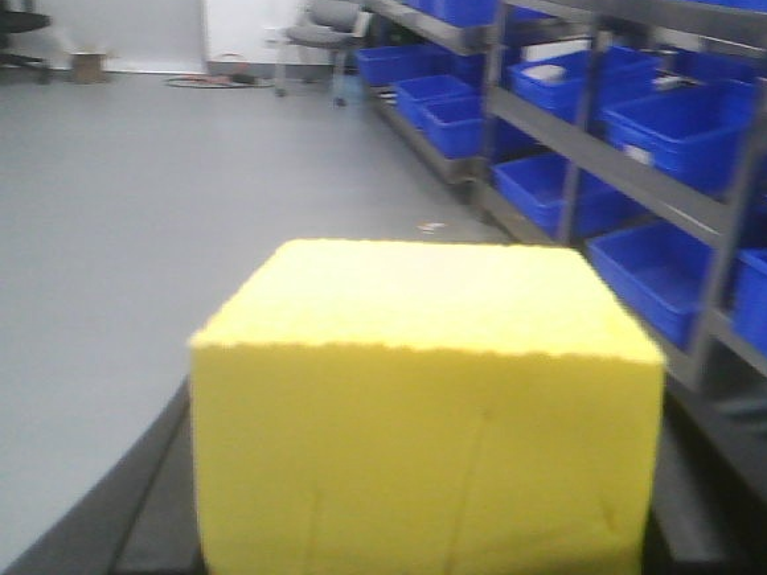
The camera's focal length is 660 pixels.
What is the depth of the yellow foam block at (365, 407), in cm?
7.4
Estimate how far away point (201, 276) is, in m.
2.180
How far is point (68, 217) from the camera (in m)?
2.506
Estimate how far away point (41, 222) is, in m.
2.468
